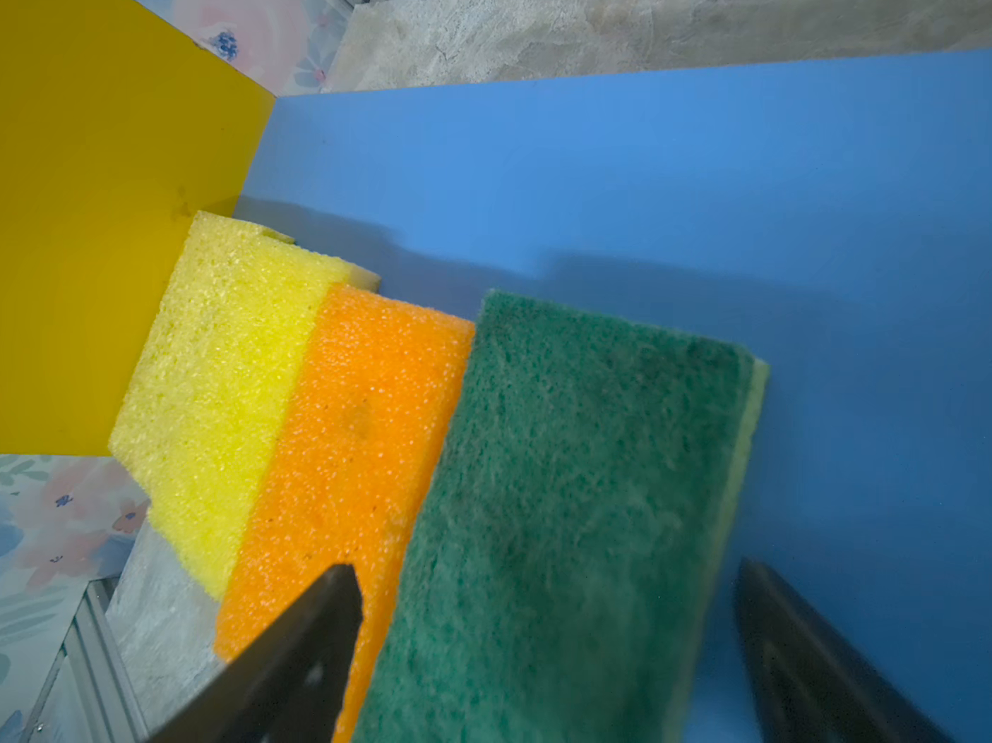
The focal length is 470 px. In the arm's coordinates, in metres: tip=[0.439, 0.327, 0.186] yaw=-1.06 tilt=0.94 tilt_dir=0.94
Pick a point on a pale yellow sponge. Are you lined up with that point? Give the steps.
Pale yellow sponge: pixel (217, 370)
Where the gripper would land, going straight down: (551, 587)
Gap right in the picture: about -0.152 m
Gap up in the picture: about 0.064 m
Picture right, in the arm's axes = (cos(yaw), sin(yaw)) = (cos(-1.06), sin(-1.06)) = (0.489, -0.872)
Picture up, in the arm's axes = (-sin(yaw), cos(yaw)) = (0.872, 0.489)
Move = gap right * picture right + gap up * picture up = -0.152 * (0.489, -0.872) + 0.064 * (0.872, 0.489) = (-0.019, 0.164) m
New position = tip + move = (0.439, 0.327) + (-0.019, 0.164) = (0.420, 0.491) m
Length of the move = sqrt((-0.019)^2 + 0.164^2) = 0.165 m
Lined up (within 0.02 m)? 0.165 >= 0.02, so no
